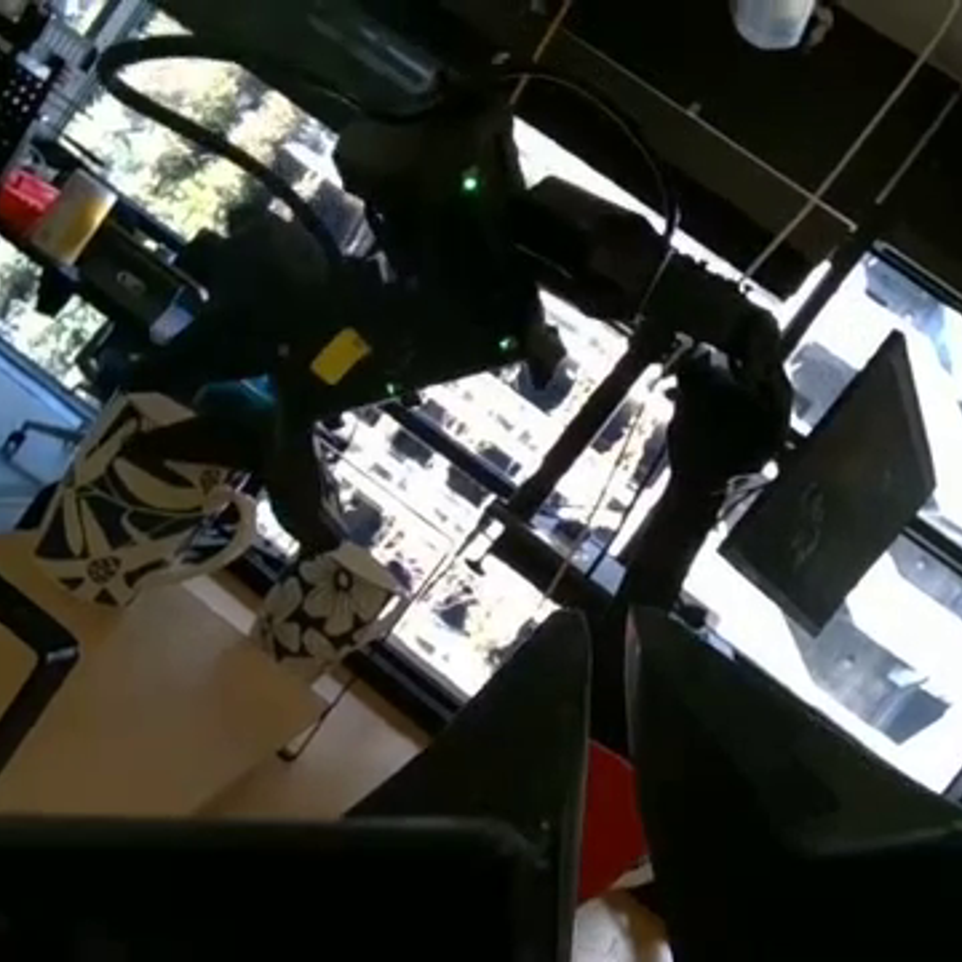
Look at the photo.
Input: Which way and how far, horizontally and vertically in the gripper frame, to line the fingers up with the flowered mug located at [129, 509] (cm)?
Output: left: 22.8 centimetres; down: 11.7 centimetres
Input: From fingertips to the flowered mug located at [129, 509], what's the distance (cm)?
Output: 43.3 centimetres
